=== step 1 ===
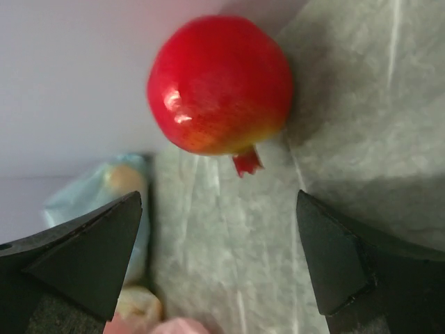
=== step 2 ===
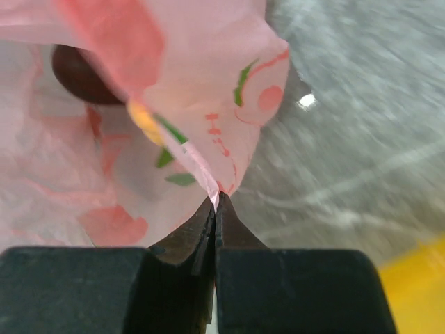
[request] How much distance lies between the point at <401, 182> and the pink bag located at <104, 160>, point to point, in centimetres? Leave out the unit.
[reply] 26.7
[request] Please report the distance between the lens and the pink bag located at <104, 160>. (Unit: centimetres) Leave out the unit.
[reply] 26.9
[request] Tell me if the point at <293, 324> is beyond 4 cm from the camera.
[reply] No
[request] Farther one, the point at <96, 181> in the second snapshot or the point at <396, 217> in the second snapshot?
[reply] point at <96, 181> in the second snapshot
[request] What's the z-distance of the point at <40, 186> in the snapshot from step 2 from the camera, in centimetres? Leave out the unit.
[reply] 23.1
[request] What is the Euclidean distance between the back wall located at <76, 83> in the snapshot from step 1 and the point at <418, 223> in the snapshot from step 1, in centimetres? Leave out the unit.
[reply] 24.2
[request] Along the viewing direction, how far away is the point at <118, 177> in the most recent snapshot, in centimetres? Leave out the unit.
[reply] 27.2
